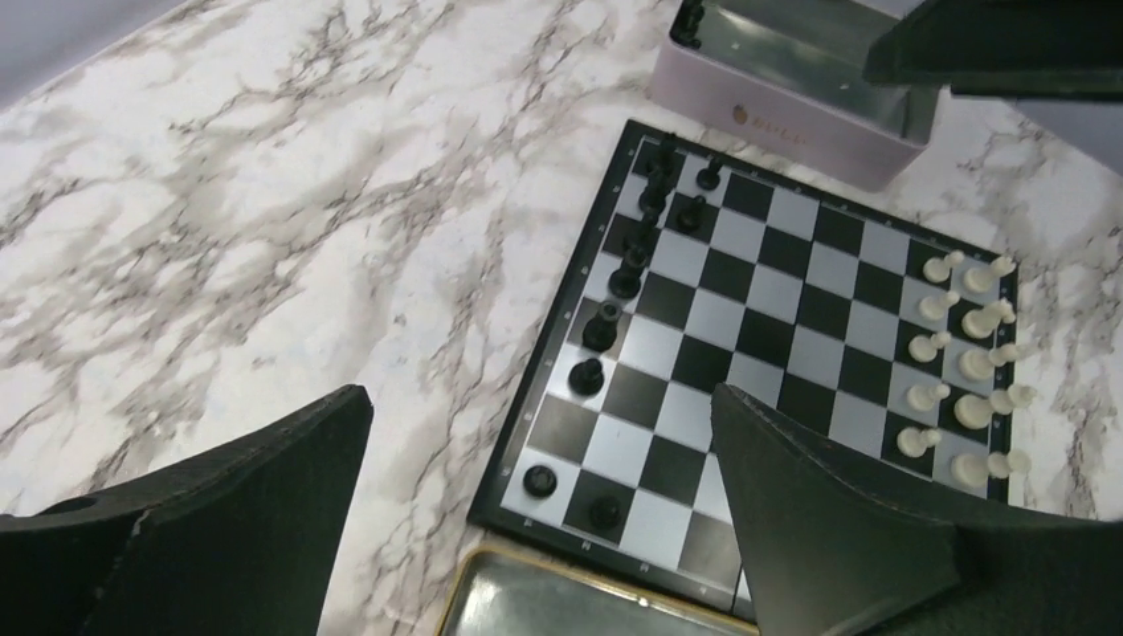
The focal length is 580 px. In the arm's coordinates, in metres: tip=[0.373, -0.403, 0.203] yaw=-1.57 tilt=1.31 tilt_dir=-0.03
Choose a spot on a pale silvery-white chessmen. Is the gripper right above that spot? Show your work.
Pale silvery-white chessmen: pixel (980, 277)
Where the gripper would land: (519, 496)
Offset right in the picture ≈ 0.294 m
Offset up in the picture ≈ 0.136 m
Picture right, in the arm's axes = (cos(yaw), sin(yaw)) = (cos(-1.57), sin(-1.57)) = (0.001, -1.000)
Picture up, in the arm's axes = (-sin(yaw), cos(yaw)) = (1.000, 0.001)
Move = offset right × picture right + offset up × picture up = 0.294 × (0.001, -1.000) + 0.136 × (1.000, 0.001) = (0.136, -0.294) m
Target = tip + move = (0.373, -0.403) + (0.136, -0.294) = (0.509, -0.697) m
Length of the move = √(0.136² + (-0.294)²) = 0.324 m
Lined up (within 0.02 m)? 0.324 ≥ 0.02, so no
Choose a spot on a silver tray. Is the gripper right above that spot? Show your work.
Silver tray: pixel (521, 596)
Where the gripper would land: (519, 496)
Offset right in the picture ≈ 0.002 m
Offset up in the picture ≈ -0.047 m
Picture right, in the arm's axes = (cos(yaw), sin(yaw)) = (cos(-1.57), sin(-1.57)) = (0.001, -1.000)
Picture up, in the arm's axes = (-sin(yaw), cos(yaw)) = (1.000, 0.001)
Move = offset right × picture right + offset up × picture up = 0.002 × (0.001, -1.000) + (-0.047) × (1.000, 0.001) = (-0.047, -0.002) m
Target = tip + move = (0.373, -0.403) + (-0.047, -0.002) = (0.326, -0.405) m
Length of the move = √((-0.047)² + (-0.002)²) = 0.047 m
Lined up (within 0.02 m)? 0.047 ≥ 0.02, so no
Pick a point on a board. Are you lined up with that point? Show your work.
Board: pixel (774, 312)
Where the gripper would land: (519, 496)
Offset right in the picture ≈ 0.153 m
Offset up in the picture ≈ 0.110 m
Picture right, in the arm's axes = (cos(yaw), sin(yaw)) = (cos(-1.57), sin(-1.57)) = (0.001, -1.000)
Picture up, in the arm's axes = (-sin(yaw), cos(yaw)) = (1.000, 0.001)
Move = offset right × picture right + offset up × picture up = 0.153 × (0.001, -1.000) + 0.110 × (1.000, 0.001) = (0.110, -0.153) m
Target = tip + move = (0.373, -0.403) + (0.110, -0.153) = (0.483, -0.556) m
Length of the move = √(0.110² + (-0.153)²) = 0.188 m
Lined up (within 0.02 m)? 0.188 ≥ 0.02, so no
